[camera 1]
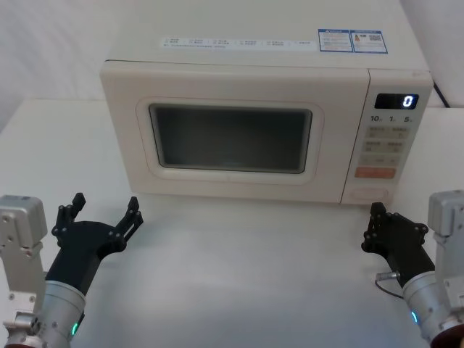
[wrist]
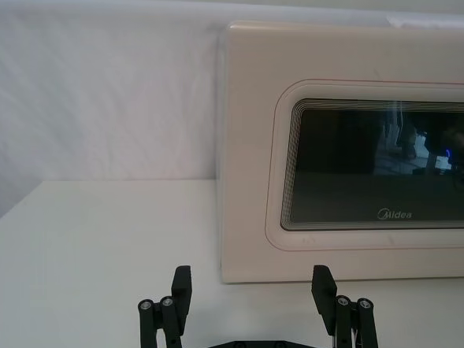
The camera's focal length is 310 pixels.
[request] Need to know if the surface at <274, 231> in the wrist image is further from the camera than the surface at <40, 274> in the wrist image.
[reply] No
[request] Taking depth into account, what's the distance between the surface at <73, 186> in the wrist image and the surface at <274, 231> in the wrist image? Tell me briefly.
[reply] Looks like 39.1 cm.
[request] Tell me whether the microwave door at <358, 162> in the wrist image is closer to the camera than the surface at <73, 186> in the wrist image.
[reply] Yes
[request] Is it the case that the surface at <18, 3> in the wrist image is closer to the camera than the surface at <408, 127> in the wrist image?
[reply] No
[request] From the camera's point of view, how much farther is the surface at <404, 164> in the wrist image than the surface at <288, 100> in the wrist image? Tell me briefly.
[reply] 4.0 cm.
